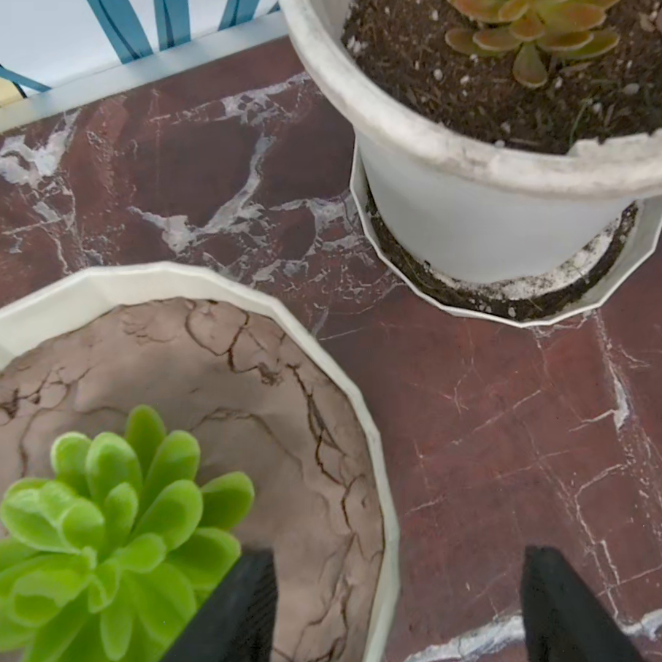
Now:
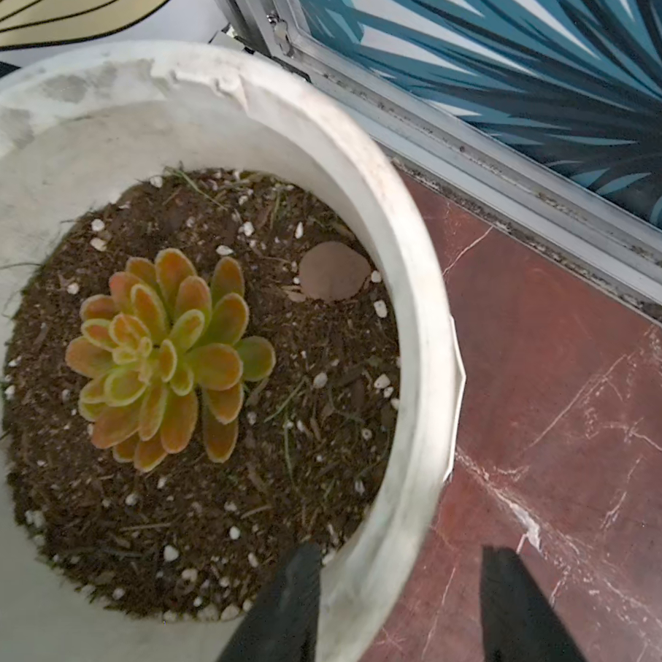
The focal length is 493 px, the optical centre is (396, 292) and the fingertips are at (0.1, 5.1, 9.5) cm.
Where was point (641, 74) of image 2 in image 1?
out of view
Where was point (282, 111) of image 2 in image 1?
out of view
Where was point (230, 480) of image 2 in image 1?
[517, 110]
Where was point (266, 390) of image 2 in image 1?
[581, 71]
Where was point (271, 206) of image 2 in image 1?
out of view
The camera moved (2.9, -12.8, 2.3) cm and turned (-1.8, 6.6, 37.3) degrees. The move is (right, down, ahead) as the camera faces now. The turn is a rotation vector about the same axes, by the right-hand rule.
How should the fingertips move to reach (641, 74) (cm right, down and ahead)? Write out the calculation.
Same point in image 1: out of view, so can't triangulate
Depth by eye ≈ 21.1 cm
Right of the camera ≈ 10.5 cm
Down from the camera ≈ -8.7 cm
From the fingertips = (right, down, depth) - fingertips = (10.5, -8.7, 21.1) - (0.1, 5.1, 9.5) = (10.4, -13.8, 11.6) cm
Would the fingertips close on that exact spot? no
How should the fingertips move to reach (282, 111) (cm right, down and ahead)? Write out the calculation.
Same point in image 1: out of view, so can't triangulate
Depth by eye ≈ 13.0 cm
Right of the camera ≈ -3.0 cm
Down from the camera ≈ -4.4 cm
From the fingertips = (right, down, depth) - fingertips = (-3.0, -4.4, 13.0) - (0.1, 5.1, 9.5) = (-3.1, -9.5, 3.5) cm
Would the fingertips close on that exact spot? no
